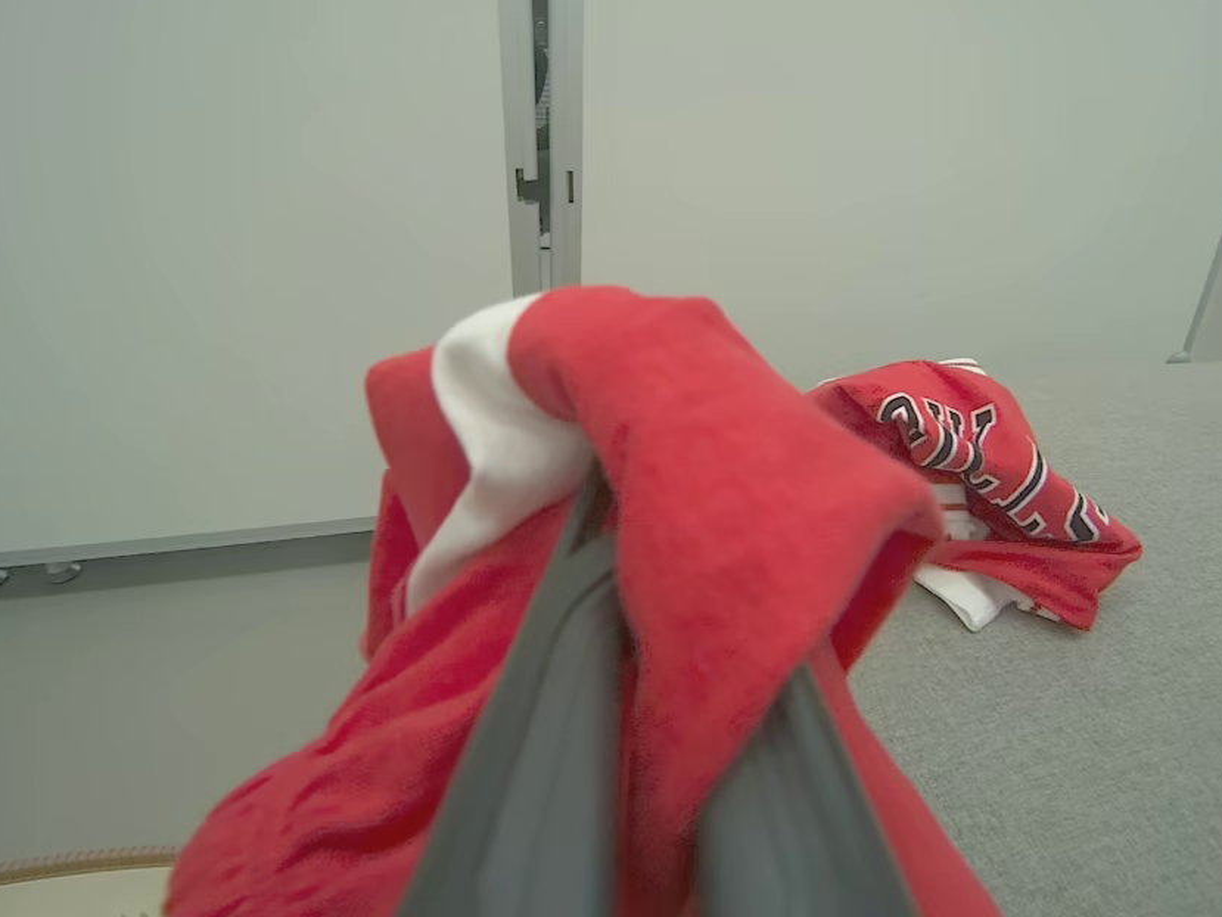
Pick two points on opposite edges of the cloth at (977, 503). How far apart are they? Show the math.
Real size ≈ 15.5 cm
Edges: (863, 373), (1088, 629)
Size in pixels = √((1088 - 863)² + (629 - 373)²) = 341 px
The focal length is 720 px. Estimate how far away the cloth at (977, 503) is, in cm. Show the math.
Depth = focal length × real size / size in pixels = 720 × 15.5 / 341 = 32.7 cm
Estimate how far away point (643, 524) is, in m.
0.075
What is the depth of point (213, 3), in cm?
67.0
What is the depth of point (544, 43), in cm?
75.2
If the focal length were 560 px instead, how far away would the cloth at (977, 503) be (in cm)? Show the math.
Depth = focal length × real size / size in pixels = 560 × 15.5 / 341 = 25.5 cm
